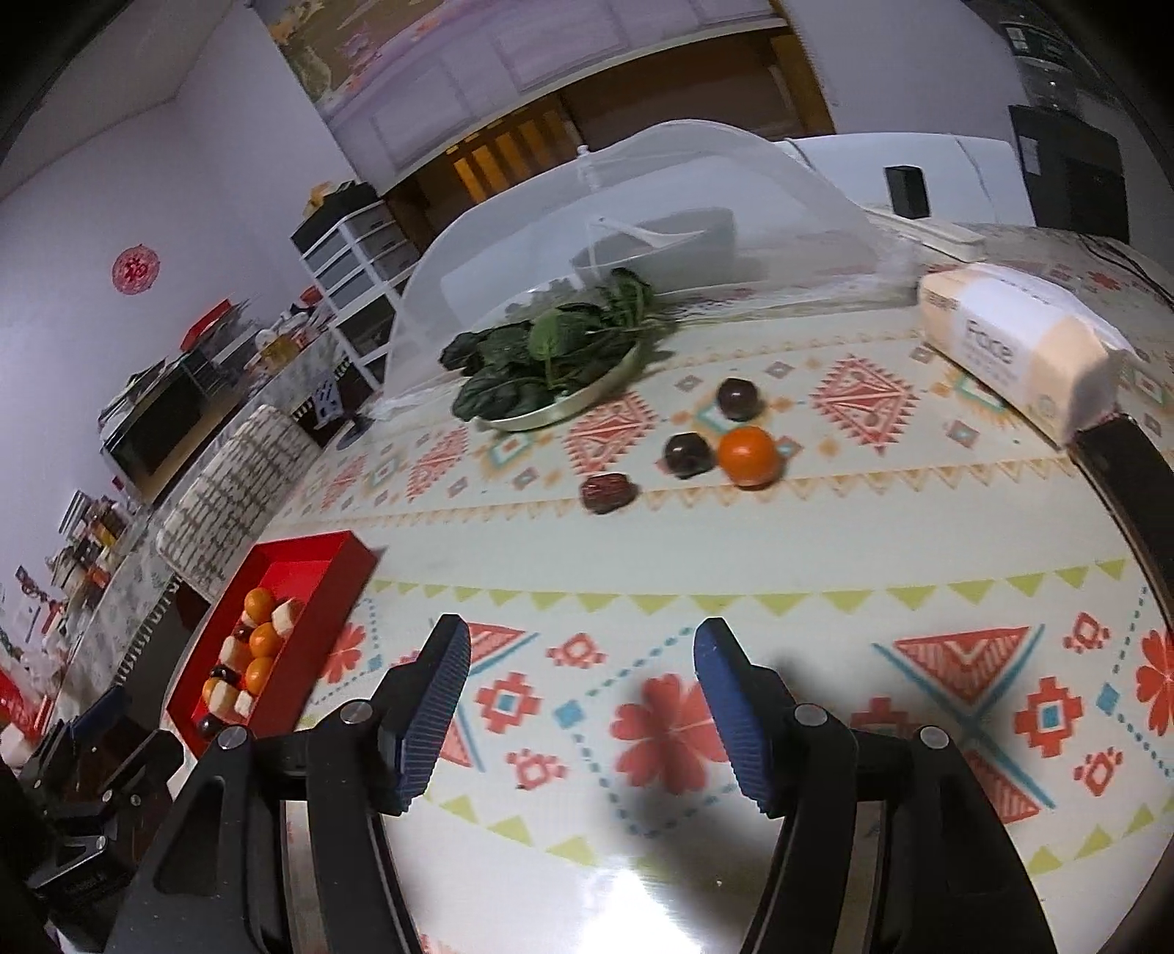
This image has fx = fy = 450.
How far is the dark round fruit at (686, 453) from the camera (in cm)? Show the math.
True size ~ 2.5 cm
Endpoints: (680, 433), (694, 475)
Size in the image = sqrt((694 - 680)**2 + (475 - 433)**2) = 44 px
Depth = focal length * true size / size in the image = 450 * 2.5 / 44 = 25.6 cm
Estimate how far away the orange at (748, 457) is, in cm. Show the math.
True size ~ 3.3 cm
Endpoints: (734, 429), (763, 486)
Size in the image = sqrt((763 - 734)**2 + (486 - 429)**2) = 64 px
Depth = focal length * true size / size in the image = 450 * 3.3 / 64 = 23.2 cm
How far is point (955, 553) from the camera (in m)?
0.15
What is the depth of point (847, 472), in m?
0.21
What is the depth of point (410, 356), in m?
0.58
